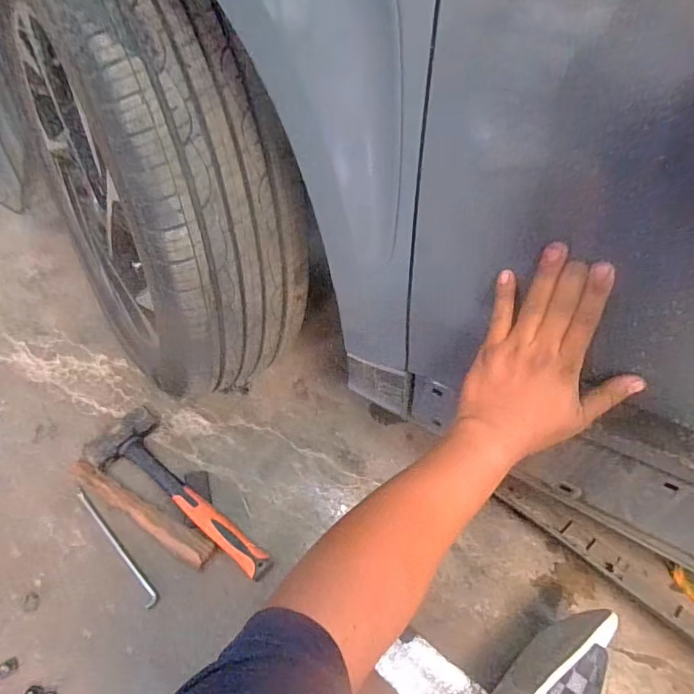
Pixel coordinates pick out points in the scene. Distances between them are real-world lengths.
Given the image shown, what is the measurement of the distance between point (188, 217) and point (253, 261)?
0.328 ft

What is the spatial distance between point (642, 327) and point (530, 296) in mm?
97

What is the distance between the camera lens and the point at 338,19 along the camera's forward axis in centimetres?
41.8

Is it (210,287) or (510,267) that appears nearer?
(510,267)

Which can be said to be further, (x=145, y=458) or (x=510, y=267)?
(x=145, y=458)

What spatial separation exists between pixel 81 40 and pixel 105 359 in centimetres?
64.3

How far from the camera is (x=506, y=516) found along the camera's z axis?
2.687 ft

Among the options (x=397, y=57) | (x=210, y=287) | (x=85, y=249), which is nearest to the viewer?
(x=397, y=57)

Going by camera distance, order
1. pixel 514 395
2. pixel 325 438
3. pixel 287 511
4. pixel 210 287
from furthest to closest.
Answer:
pixel 325 438 > pixel 287 511 > pixel 210 287 > pixel 514 395

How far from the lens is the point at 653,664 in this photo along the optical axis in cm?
69.8

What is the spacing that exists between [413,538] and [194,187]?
1.424 ft

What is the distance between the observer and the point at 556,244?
429mm

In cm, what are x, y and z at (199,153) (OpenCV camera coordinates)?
(-16.0, -20.4, 55.5)

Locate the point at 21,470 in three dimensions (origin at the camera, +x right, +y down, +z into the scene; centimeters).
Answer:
(-58.8, 22.5, 83.7)

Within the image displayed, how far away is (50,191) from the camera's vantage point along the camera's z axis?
1082mm

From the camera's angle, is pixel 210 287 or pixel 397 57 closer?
pixel 397 57

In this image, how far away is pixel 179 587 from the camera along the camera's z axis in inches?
27.64

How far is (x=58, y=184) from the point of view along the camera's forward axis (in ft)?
3.508

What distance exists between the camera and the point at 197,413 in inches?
36.99

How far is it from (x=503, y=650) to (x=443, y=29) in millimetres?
769

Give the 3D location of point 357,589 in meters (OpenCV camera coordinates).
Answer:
(0.007, 0.166, 0.314)

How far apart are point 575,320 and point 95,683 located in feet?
2.482

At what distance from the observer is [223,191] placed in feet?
1.893
